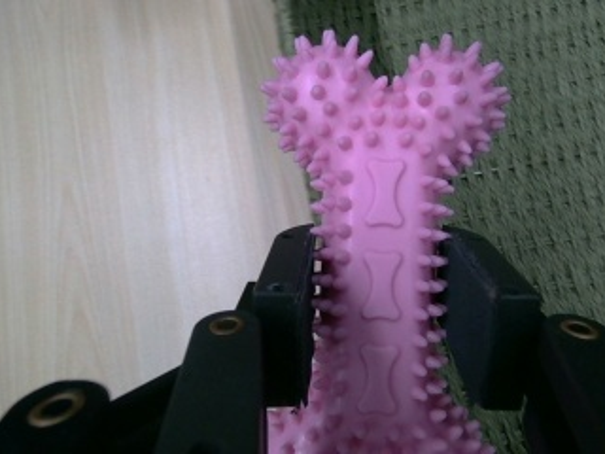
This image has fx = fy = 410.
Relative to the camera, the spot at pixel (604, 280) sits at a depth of 23.3 centimeters.
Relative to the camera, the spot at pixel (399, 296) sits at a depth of 7.9 centimeters.
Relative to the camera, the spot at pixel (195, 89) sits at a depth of 29.9 centimeters.
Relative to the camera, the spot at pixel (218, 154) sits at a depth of 28.7 centimeters.
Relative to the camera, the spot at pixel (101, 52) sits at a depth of 31.7 centimeters.
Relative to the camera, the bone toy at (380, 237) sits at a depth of 8.1 centimeters.
